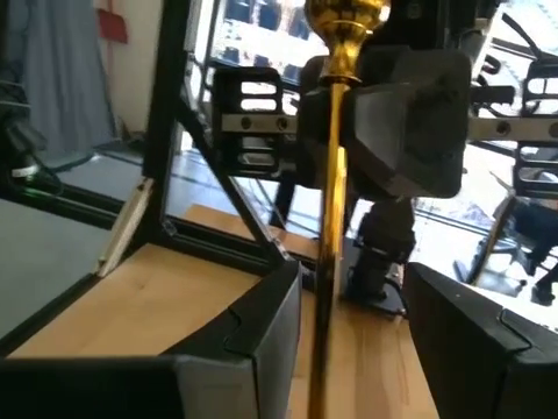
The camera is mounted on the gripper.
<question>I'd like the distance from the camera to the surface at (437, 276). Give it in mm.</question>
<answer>About 90 millimeters.</answer>
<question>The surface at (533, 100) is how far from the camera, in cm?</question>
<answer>About 15.1 centimeters.</answer>
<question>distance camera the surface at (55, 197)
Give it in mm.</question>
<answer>About 662 millimeters.</answer>
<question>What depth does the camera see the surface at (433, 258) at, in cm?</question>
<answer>About 279.5 centimeters.</answer>
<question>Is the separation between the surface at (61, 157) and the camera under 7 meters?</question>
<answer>Yes.</answer>
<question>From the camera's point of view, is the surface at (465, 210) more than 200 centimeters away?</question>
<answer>Yes.</answer>
